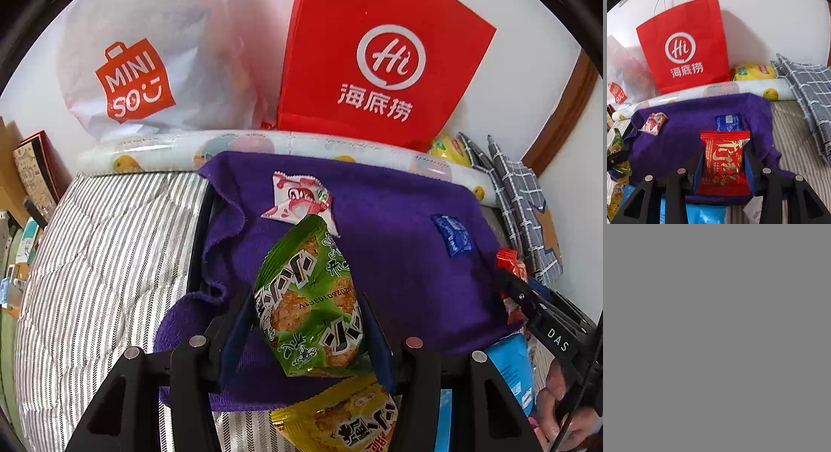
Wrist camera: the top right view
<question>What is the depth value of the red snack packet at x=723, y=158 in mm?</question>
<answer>97 mm.</answer>
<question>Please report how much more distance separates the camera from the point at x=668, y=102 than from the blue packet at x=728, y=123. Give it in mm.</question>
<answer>62 mm.</answer>
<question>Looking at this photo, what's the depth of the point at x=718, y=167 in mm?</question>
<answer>93 mm.</answer>
